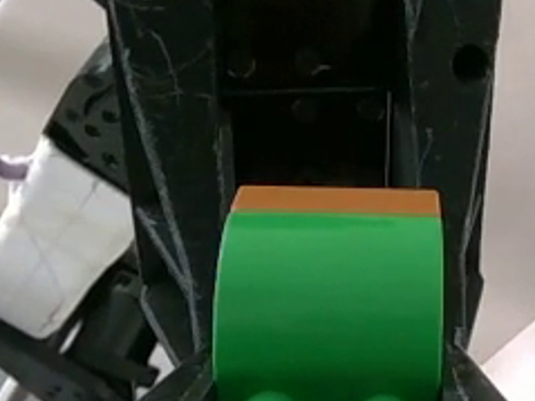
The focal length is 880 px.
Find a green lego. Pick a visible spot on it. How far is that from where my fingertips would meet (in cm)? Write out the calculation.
Where the fingertips would meet: at (332, 364), depth ≈ 14.9 cm
Green lego: at (330, 274), depth ≈ 12.4 cm
Forward = object depth - fingertip depth = 12.4 - 14.9 = -2.5 cm
Right of the fingertips ≈ 0.1 cm
Down from the fingertips ≈ -1.6 cm
Distance = sqrt(forward^2 + right^2 + down^2) = sqrt((-2.5)^2 + 0.1^2 + (-1.6)^2) = 3.0 cm
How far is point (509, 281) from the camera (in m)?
0.82
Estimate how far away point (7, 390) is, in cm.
87.5
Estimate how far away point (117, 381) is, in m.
0.50
